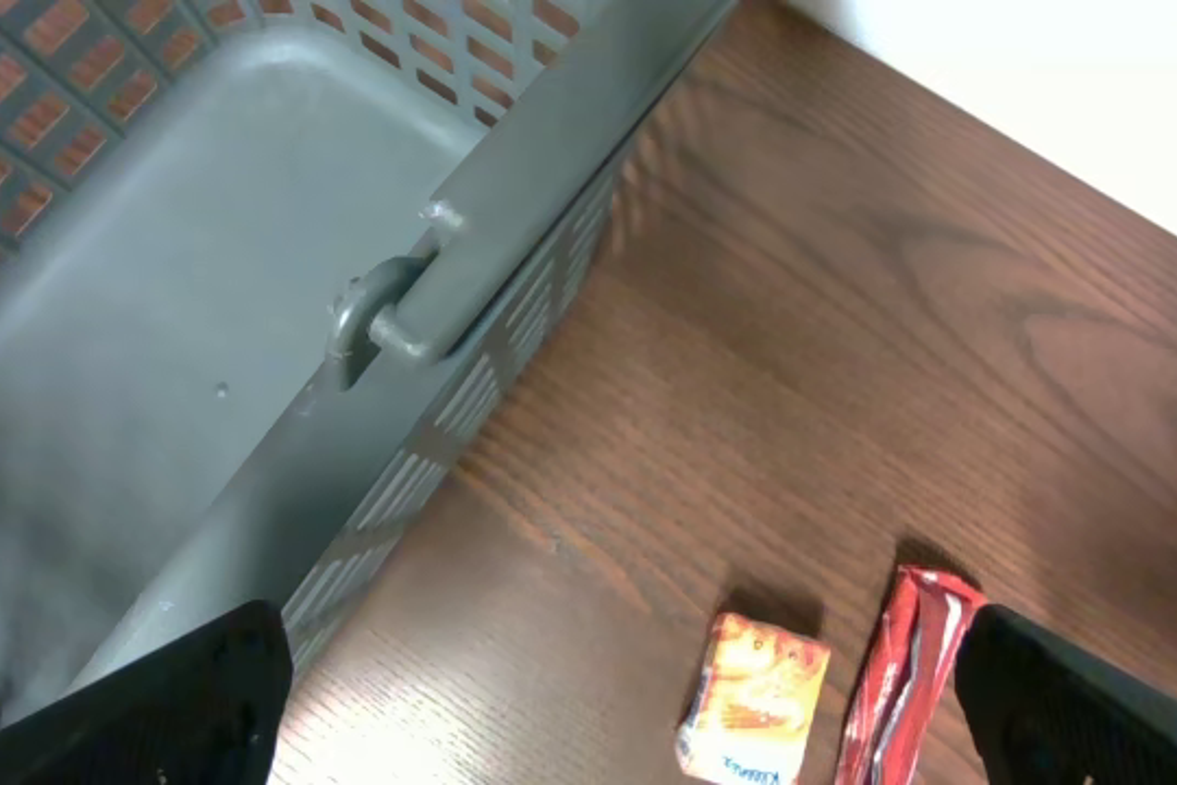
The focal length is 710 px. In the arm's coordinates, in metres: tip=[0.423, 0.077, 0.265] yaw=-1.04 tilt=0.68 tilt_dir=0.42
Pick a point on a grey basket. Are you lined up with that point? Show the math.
Grey basket: pixel (175, 328)
Where the gripper would land if lowered vertically: (569, 578)
Error right in the image: about -0.209 m
Error up in the image: about 0.125 m
Image right, in the arm's axes = (cos(yaw), sin(yaw)) = (cos(-1.04), sin(-1.04)) = (0.506, -0.862)
Image up, in the arm's axes = (-sin(yaw), cos(yaw)) = (0.862, 0.506)
Move = error right * image right + error up * image up = -0.209 * (0.506, -0.862) + 0.125 * (0.862, 0.506) = (0.002, 0.243) m
Target = tip + move = (0.423, 0.077) + (0.002, 0.243) = (0.425, 0.320) m
Distance to move = sqrt(0.002^2 + 0.243^2) = 0.243 m
Lined up (within 0.02 m)? 0.243 >= 0.02, so no
